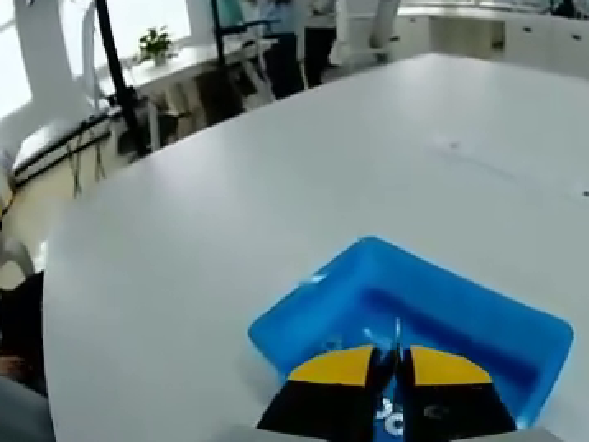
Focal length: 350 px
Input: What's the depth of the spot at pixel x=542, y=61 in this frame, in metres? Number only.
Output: 1.70
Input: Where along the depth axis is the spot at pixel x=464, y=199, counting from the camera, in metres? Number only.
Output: 0.35
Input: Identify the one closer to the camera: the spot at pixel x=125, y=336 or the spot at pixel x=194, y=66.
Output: spot at pixel x=125, y=336
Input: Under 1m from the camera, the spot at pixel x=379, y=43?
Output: No.
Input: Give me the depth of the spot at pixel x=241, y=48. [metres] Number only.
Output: 1.85
